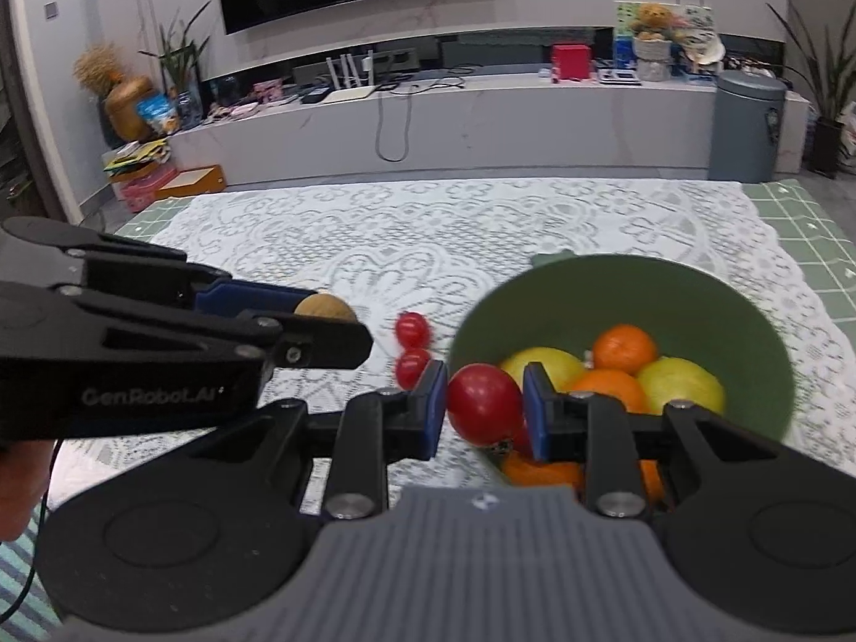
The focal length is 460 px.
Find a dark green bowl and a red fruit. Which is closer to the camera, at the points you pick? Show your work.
Dark green bowl: pixel (563, 303), depth ≈ 32.1 cm
Red fruit: pixel (485, 406), depth ≈ 14.0 cm
Compare the depths: 14.0 < 32.1
Answer: red fruit
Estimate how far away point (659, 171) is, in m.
1.59
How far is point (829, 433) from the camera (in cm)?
24.8
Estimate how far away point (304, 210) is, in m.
0.62
